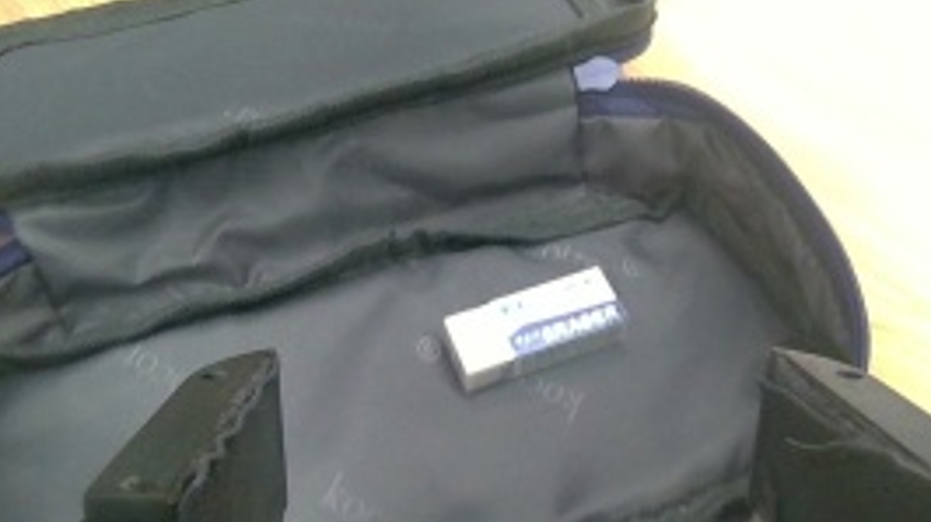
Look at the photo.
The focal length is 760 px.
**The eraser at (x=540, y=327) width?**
0.019 meters

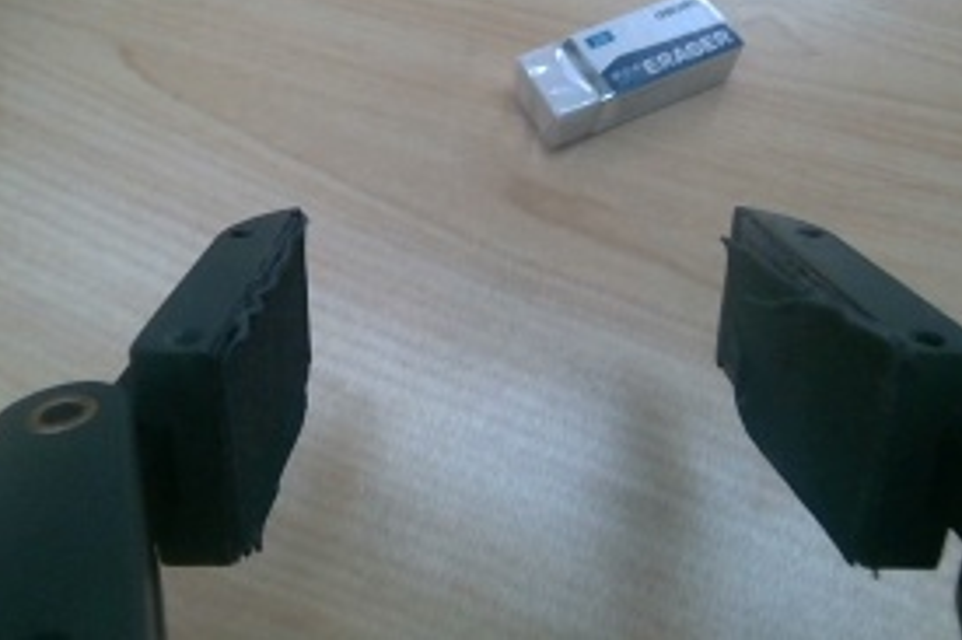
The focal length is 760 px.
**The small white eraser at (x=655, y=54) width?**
0.019 meters

